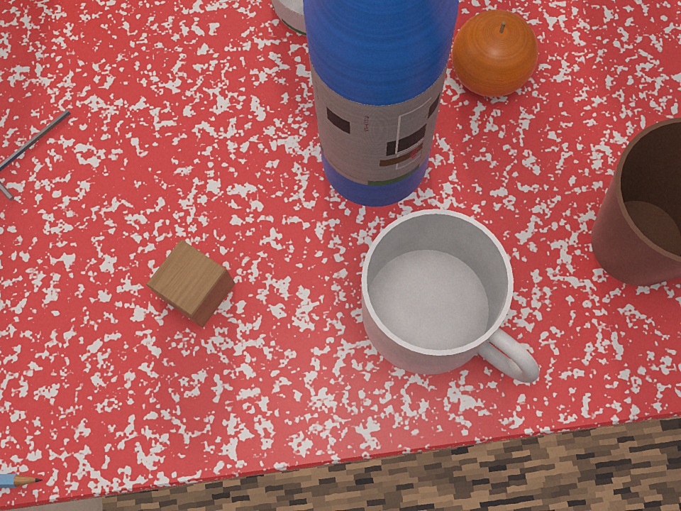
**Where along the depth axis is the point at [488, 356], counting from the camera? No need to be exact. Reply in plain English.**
Roughly 49 cm.

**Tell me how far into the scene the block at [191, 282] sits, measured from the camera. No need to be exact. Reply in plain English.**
49 cm from the camera.

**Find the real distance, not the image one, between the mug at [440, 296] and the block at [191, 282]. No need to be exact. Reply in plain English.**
It's about 16 cm.

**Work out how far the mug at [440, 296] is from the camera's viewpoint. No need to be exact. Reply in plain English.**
Looks like 52 cm.

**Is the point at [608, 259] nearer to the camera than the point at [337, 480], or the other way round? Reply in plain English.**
The closer one is the point at [608, 259].

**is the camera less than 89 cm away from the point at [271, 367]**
yes

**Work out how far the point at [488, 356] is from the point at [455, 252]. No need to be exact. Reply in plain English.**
That's roughly 7 cm.

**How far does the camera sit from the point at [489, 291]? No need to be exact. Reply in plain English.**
Depth: 51 cm.

